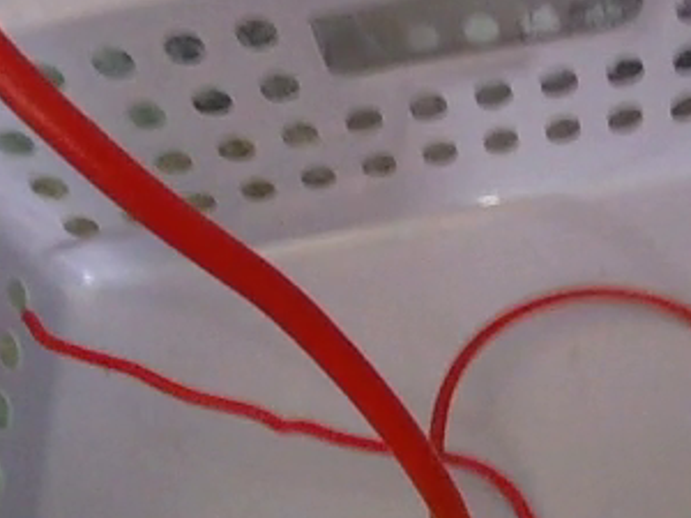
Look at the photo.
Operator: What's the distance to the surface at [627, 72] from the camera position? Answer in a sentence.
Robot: Measured from the camera, the surface at [627, 72] is 19.5 cm away.
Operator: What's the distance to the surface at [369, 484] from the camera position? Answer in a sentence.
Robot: Measured from the camera, the surface at [369, 484] is 19.3 cm away.
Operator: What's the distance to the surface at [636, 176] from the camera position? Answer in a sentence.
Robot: Measured from the camera, the surface at [636, 176] is 21.4 cm away.
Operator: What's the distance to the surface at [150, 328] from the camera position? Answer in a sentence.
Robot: Measured from the camera, the surface at [150, 328] is 22.8 cm away.
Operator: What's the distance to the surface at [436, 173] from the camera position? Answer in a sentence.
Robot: Measured from the camera, the surface at [436, 173] is 21.5 cm away.
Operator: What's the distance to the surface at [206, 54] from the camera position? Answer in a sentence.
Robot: Measured from the camera, the surface at [206, 54] is 18.6 cm away.
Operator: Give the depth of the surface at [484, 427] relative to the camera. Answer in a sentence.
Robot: The surface at [484, 427] appears at a camera distance of 19.3 cm.
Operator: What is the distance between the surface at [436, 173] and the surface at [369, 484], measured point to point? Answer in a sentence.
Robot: The vector from the surface at [436, 173] to the surface at [369, 484] has a length of 7.4 cm.
